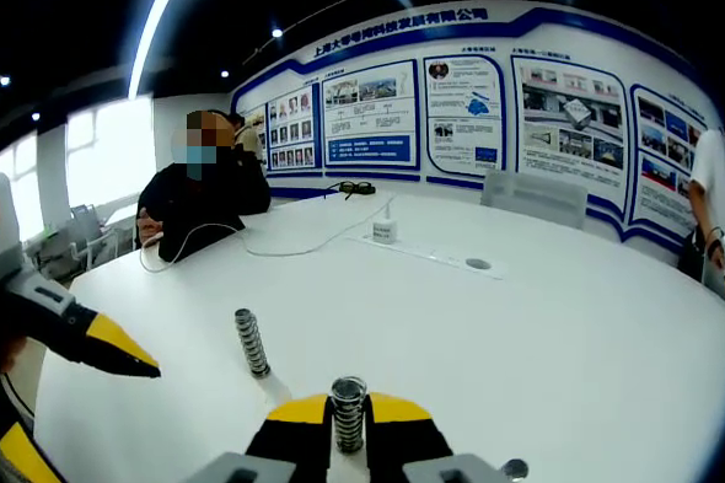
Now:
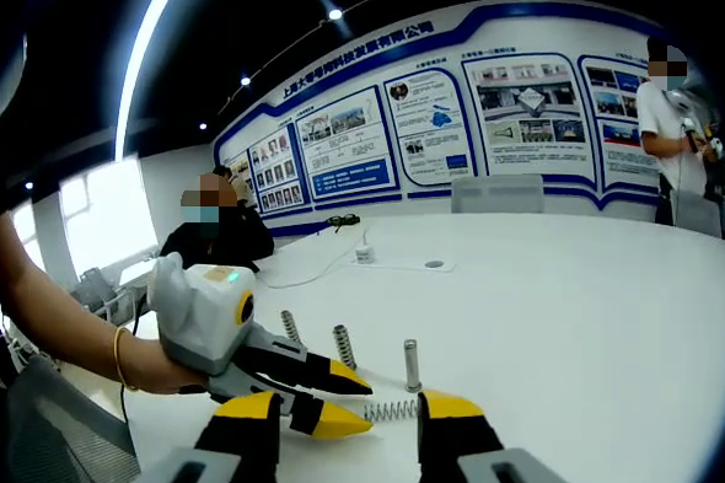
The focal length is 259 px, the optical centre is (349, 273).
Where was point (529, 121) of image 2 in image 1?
[569, 132]
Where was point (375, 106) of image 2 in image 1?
[410, 80]
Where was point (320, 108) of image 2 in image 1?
[350, 73]
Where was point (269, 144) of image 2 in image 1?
[290, 101]
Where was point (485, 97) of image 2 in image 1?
[529, 97]
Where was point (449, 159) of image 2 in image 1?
[478, 150]
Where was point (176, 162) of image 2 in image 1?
[190, 107]
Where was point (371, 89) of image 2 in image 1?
[409, 62]
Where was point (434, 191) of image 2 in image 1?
[456, 179]
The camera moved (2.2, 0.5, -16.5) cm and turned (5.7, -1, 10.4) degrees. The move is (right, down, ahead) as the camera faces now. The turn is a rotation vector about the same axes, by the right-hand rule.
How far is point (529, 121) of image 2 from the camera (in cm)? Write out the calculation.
Match in image 1: (569, 132)
Lens distortion: too large to triangulate
Estimated depth: about 136.5 cm
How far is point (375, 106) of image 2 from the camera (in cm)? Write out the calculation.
Match in image 1: (410, 80)
Lens distortion: too large to triangulate
Estimated depth: about 210.7 cm
